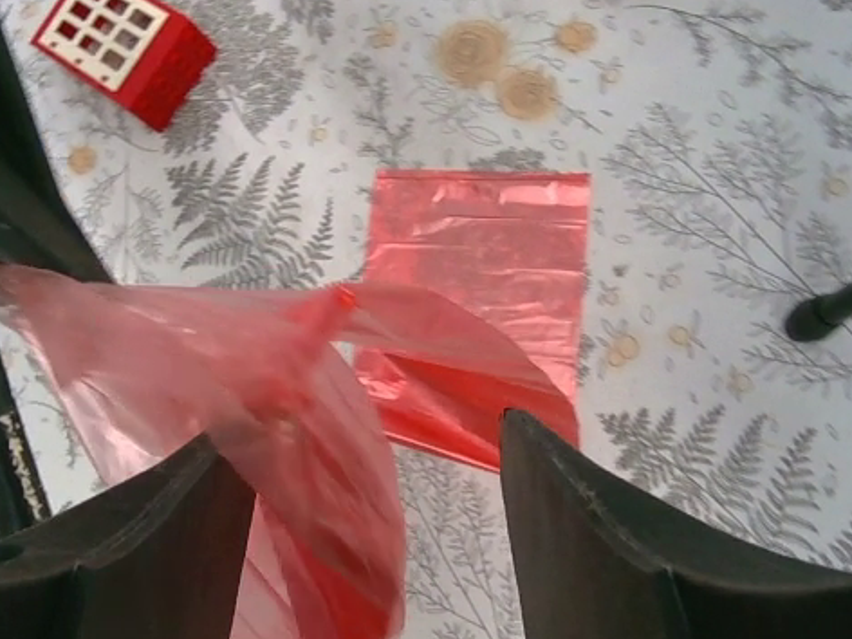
**Question:** If only the black tripod near column 820, row 316 can be moved, which way, right or left, should it go in the camera image to line up with the gripper?
A) right
B) left
**Answer:** B)

**Question:** If a vertical line through the gripper splits the frame and I delete the piece holding the black tripod near column 820, row 316, is it the right or left piece that gets deleted?
A) right
B) left
**Answer:** A)

**Question:** Suppose a robot drags the crinkled bag near column 154, row 367 a little to the left. Relative to the image, is that toward the centre or away from the centre?
A) away from the centre
B) toward the centre
**Answer:** A)

**Question:** Would a gripper entering from the right border of the photo reach the crinkled bag near column 154, row 367 sooner than one entering from the left border?
A) yes
B) no
**Answer:** B)

